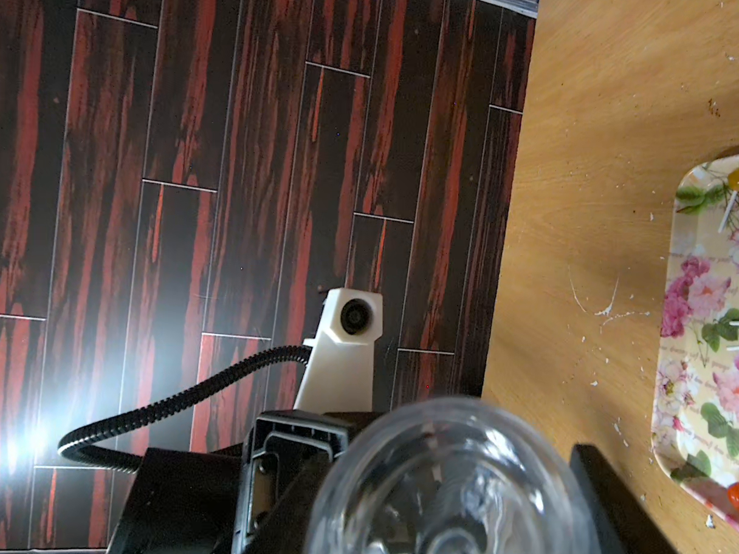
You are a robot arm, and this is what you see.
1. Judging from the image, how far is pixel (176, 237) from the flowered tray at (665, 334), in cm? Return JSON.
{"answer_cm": 72.1}
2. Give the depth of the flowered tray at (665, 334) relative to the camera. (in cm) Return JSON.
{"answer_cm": 27.8}
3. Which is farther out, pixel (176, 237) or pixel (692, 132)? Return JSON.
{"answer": "pixel (176, 237)"}
